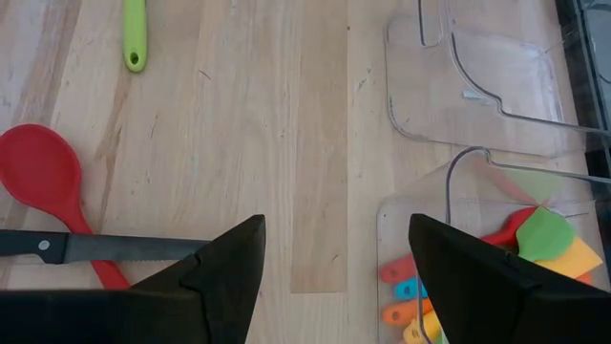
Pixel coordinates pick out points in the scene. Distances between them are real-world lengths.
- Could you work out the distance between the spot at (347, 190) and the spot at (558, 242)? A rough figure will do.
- approx. 20 cm
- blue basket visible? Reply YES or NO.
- NO
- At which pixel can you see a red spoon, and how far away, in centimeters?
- (43, 182), 21 cm
